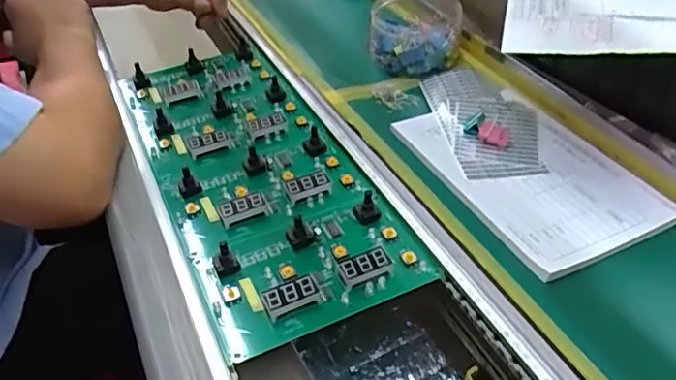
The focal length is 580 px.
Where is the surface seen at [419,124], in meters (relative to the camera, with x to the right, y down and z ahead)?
(0.075, -0.060, 0.536)

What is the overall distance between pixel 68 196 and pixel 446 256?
0.953ft

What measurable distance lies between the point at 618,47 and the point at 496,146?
12.9 centimetres

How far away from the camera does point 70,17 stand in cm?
61.8

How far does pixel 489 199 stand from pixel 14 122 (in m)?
0.362

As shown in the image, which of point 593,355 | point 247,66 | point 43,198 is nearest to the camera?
point 593,355

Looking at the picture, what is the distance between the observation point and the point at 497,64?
1.996ft

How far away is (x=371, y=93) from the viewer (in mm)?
583

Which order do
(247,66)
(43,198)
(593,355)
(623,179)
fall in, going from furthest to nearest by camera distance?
(247,66) > (623,179) > (43,198) > (593,355)

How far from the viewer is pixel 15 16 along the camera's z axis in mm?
651

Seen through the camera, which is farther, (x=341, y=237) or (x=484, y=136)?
(x=484, y=136)

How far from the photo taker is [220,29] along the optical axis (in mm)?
729

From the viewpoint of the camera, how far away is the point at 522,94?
583 mm

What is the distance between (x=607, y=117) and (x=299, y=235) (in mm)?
357

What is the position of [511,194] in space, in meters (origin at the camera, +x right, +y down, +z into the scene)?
(0.139, 0.003, 0.469)

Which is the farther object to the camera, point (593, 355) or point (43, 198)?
point (43, 198)

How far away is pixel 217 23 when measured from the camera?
2.334 ft

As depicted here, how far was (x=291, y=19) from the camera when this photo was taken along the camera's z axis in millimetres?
942

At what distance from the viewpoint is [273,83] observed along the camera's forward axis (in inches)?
23.13

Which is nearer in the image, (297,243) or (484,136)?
(297,243)

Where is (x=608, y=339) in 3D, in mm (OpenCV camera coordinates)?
(171, 95, 376)

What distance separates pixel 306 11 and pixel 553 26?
499 mm

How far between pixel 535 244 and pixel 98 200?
0.337 m
